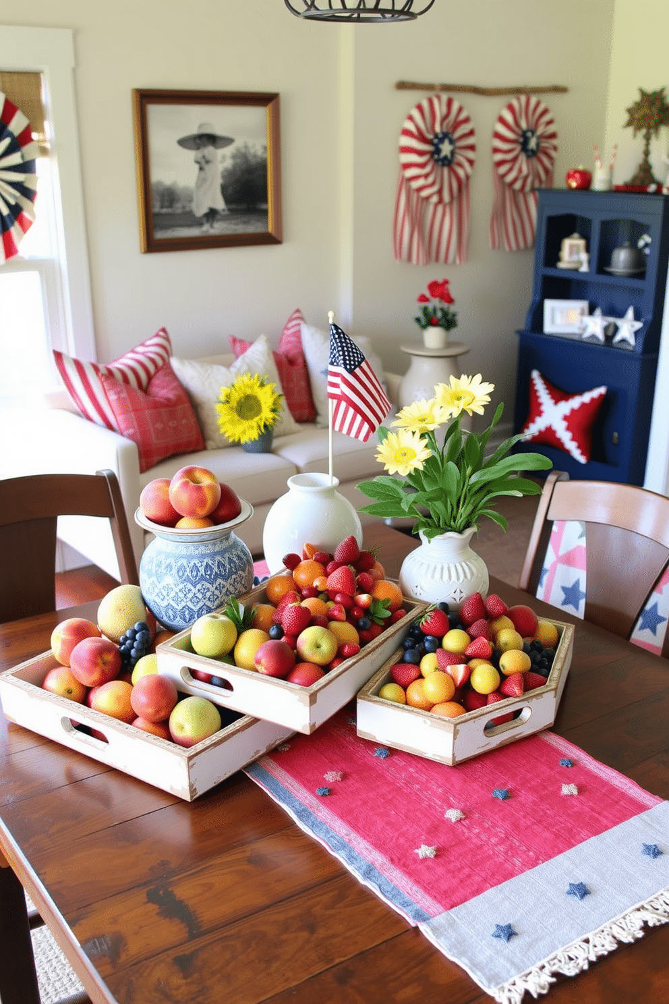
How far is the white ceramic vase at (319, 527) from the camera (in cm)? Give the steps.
Edge pixels: (262, 543), (358, 515)
Real size ≈ 18.6 cm
Size in pixels = √((358 − 262)² + (543 − 515)²) = 100 px
Focal length ≈ 940 px
Depth = focal length × real size / size in pixels = 940 × 18.6 / 100 = 174.8 cm
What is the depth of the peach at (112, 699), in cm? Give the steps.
Edge pixels: (87, 700), (130, 700)
Real size ≈ 6.5 cm
Size in pixels = 130 − 87 = 43 px
Depth = focal length × real size / size in pixels = 940 × 6.5 / 43 = 142.1 cm
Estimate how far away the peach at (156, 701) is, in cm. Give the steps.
Edge pixels: (153, 673), (153, 722)
Real size ≈ 7.2 cm
Size in pixels = 722 − 673 = 49 px
Depth = focal length × real size / size in pixels = 940 × 7.2 / 49 = 138.1 cm
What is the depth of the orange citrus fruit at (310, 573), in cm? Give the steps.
Edge pixels: (298, 587), (321, 563)
Real size ≈ 5.6 cm
Size in pixels = √((321 − 298)² + (587 − 563)²) = 33 px
Depth = focal length × real size / size in pixels = 940 × 5.6 / 33 = 159.5 cm
